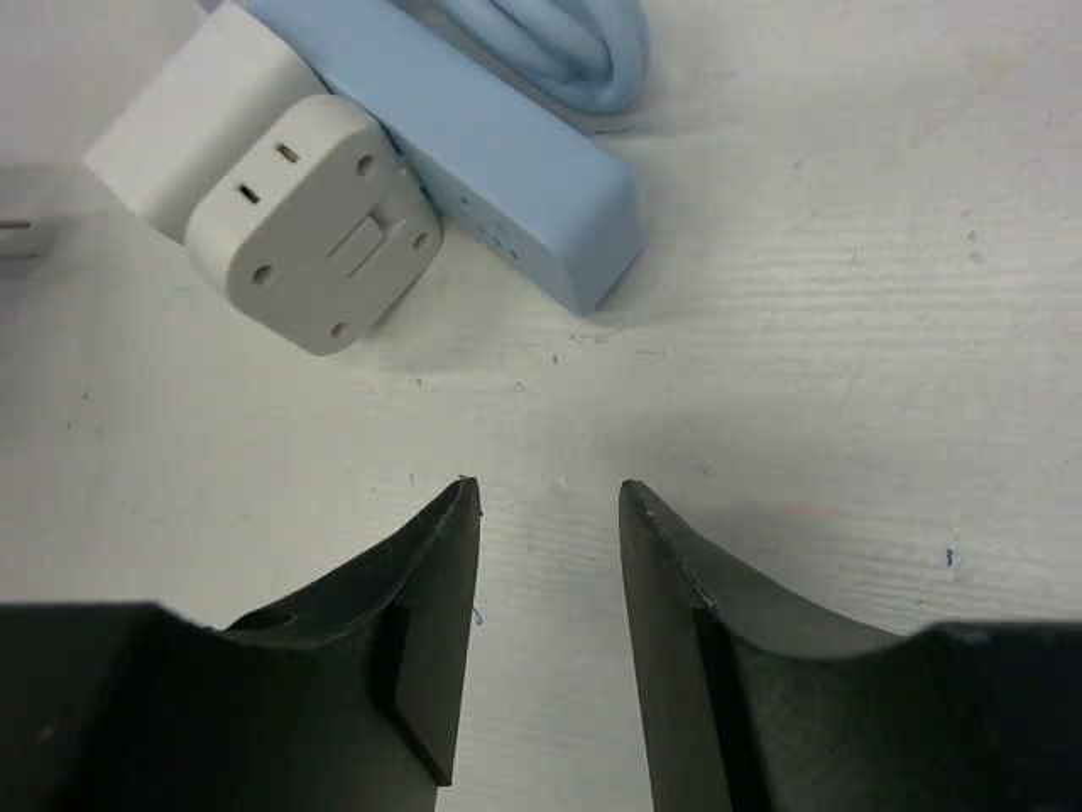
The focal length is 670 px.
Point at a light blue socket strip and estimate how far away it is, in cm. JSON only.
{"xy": [524, 181], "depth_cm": 14.7}
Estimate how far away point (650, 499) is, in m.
0.13
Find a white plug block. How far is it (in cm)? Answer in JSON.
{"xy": [316, 229], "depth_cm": 15.8}
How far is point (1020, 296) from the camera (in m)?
0.15
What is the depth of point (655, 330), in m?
0.18
